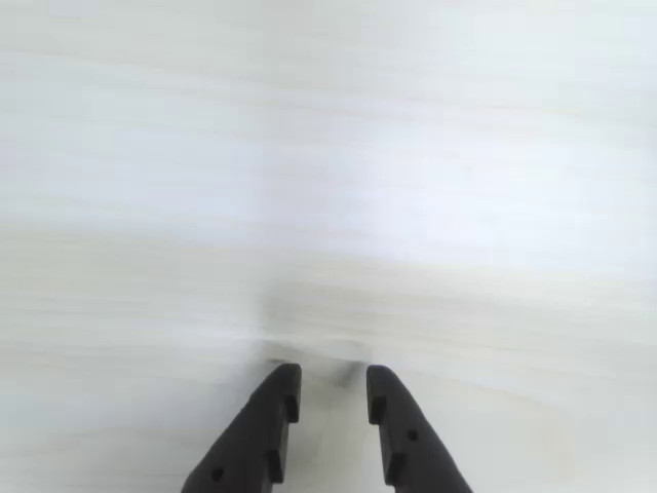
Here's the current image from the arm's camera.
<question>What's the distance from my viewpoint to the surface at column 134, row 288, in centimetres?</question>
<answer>That's 13.3 cm.</answer>
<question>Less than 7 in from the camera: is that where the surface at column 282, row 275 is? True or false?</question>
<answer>True.</answer>
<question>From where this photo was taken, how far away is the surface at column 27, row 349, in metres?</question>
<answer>Maybe 0.133 m.</answer>
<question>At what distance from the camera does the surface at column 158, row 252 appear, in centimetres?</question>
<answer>That's 13.3 cm.</answer>
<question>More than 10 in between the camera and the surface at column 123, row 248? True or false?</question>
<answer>False.</answer>
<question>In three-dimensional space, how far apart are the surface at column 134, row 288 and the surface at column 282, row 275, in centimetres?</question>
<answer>Roughly 5.5 cm.</answer>
